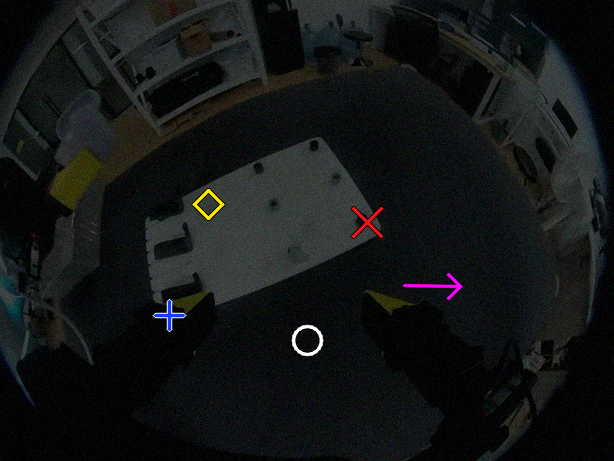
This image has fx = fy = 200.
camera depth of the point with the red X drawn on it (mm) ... 218
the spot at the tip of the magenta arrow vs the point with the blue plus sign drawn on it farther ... spot at the tip of the magenta arrow
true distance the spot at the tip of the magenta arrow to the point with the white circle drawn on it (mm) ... 193
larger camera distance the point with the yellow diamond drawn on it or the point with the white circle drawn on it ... point with the yellow diamond drawn on it
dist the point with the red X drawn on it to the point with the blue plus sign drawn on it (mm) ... 206
